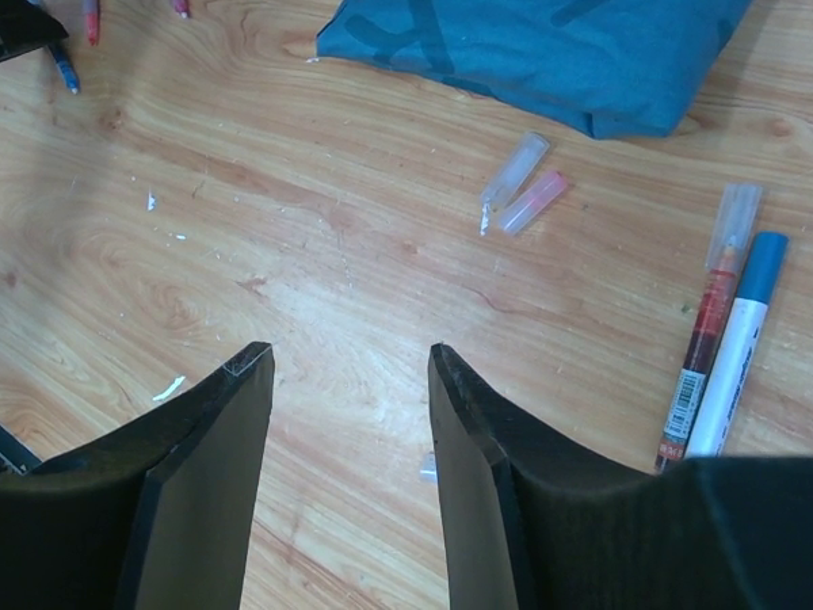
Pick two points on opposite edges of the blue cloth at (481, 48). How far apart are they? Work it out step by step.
Real size ≈ 19.2 cm
Opposite edges: (317, 48), (721, 48)
Size in the image = 721 - 317 = 404 px
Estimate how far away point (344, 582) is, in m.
0.332
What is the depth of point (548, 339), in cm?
29.3
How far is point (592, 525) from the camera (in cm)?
4.6
